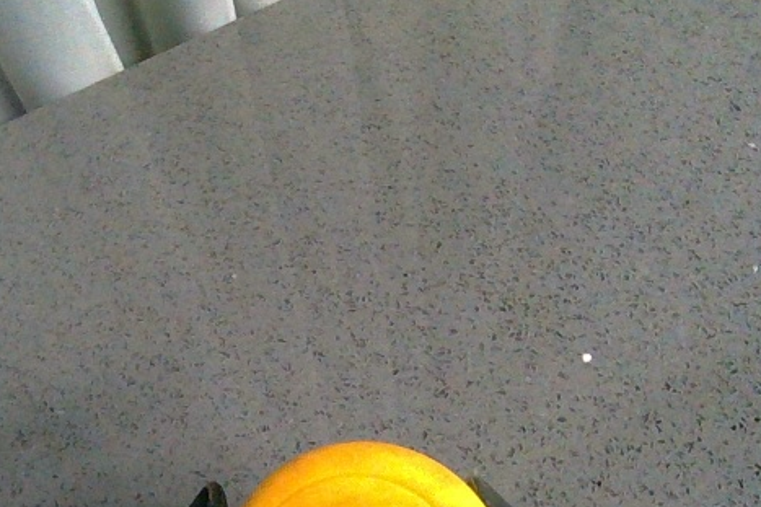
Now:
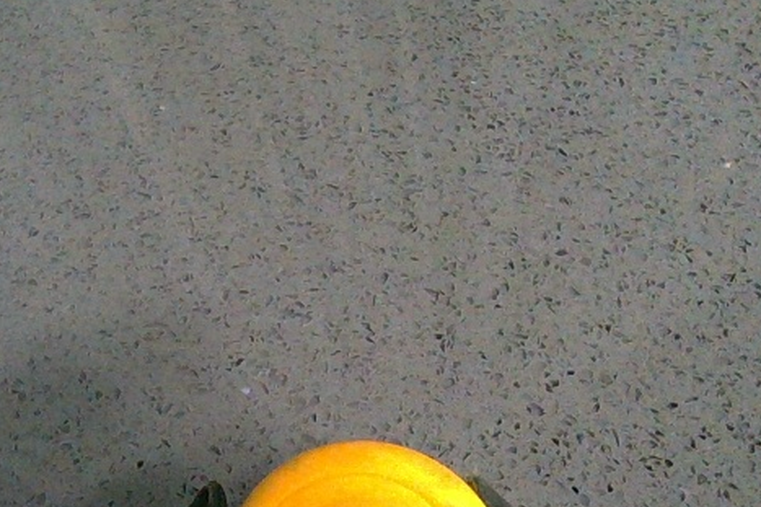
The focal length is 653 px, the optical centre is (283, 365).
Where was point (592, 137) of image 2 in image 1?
[581, 322]
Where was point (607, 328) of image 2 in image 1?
[597, 484]
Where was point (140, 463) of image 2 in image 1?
out of view
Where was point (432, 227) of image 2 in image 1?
[459, 394]
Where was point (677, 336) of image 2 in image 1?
[650, 493]
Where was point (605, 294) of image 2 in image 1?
[595, 456]
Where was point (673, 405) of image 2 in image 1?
out of view
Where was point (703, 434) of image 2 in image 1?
out of view
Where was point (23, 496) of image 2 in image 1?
out of view
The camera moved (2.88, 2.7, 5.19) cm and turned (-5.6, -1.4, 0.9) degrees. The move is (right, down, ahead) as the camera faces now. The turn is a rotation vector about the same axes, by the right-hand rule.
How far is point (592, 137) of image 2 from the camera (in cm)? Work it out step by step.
Same point in image 1: (581, 322)
Lens distortion: small
Without the rotation = (581, 322) rotated by (5.6, 1.4, -0.9) degrees = (603, 251)
Parallax in y = 251 - 137 = 114 px
Pixels from centre = 251 - 365 = -114 px
Depth = (focal length * move down - pixels from centre * move ahead) / parallax = (653 * 2.7 - (-114) * 5.19) / 114 = (1763.1 - (-591.66)) / 114 = 2354.76 / 114 = 20.7 cm
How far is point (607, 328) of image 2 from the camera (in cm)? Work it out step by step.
Same point in image 1: (597, 484)
Lens distortion: small
Without the rotation = (597, 484) rotated by (5.6, 1.4, -0.9) degrees = (614, 415)
Parallax in y = 415 - 328 = 87 px
Pixels from centre = 415 - 365 = 50 px
Depth = (focal length * move down - pixels from centre * move ahead) / parallax = (653 * 2.7 - 50 * 5.19) / 87 = (1763.1 - 259.5) / 87 = 1503.6 / 87 = 17.3 cm
